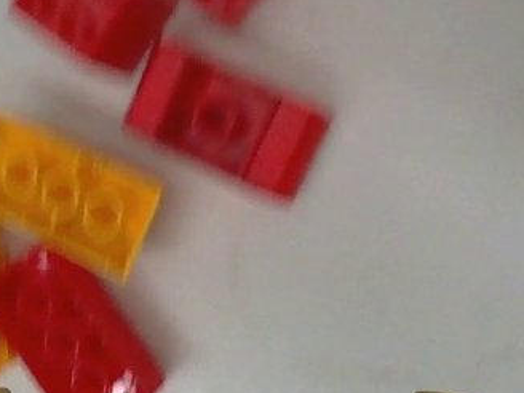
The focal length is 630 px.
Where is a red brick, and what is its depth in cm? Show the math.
Position in the image: (71, 345)
Edges: (26, 368), (118, 303)
Size in pixels = √((118 − 26)² + (368 − 303)²) = 113 px
True size ≈ 3.7 cm
Distance = focal length × true size / size in pixels = 630 × 3.7 / 113 = 20.6 cm
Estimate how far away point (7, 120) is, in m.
0.205
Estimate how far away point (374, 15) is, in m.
0.199
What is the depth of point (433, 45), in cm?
19.5
